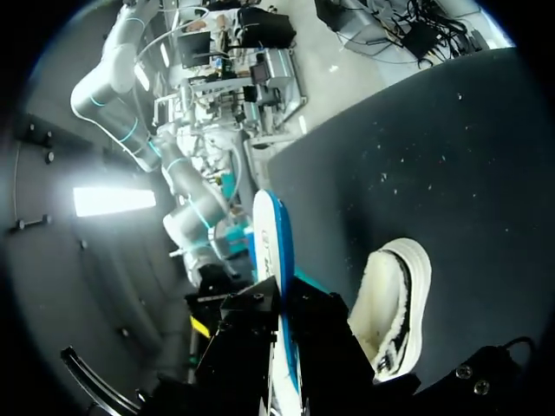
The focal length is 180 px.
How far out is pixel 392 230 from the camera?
0.682ft

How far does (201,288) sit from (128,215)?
3608mm

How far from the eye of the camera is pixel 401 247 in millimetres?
172

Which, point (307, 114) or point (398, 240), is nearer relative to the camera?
point (398, 240)

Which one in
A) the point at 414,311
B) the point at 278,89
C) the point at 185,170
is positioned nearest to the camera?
the point at 414,311

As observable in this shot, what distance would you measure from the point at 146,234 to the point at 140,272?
919mm

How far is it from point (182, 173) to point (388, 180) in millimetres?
495

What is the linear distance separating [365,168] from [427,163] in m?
0.099

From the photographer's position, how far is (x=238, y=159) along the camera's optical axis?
1533mm

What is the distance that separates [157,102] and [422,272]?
88.26 inches

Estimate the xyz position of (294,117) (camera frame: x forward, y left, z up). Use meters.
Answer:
(1.834, -0.126, 1.058)

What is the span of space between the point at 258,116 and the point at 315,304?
3.164 m

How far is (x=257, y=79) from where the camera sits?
4.693 ft

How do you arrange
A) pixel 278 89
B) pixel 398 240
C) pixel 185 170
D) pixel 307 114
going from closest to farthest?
pixel 398 240
pixel 185 170
pixel 307 114
pixel 278 89

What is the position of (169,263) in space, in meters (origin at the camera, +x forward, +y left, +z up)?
(3.988, 2.945, -1.297)

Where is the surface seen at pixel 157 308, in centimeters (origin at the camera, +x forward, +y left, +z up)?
(274.6, 259.5, -198.1)

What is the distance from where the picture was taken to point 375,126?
19.0 centimetres

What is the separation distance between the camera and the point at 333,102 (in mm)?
1186

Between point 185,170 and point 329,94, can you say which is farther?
point 329,94

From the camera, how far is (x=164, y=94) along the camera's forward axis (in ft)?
10.843

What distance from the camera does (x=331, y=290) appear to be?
0.420m

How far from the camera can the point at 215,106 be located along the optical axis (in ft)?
9.674

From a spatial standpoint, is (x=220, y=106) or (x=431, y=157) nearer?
(x=431, y=157)
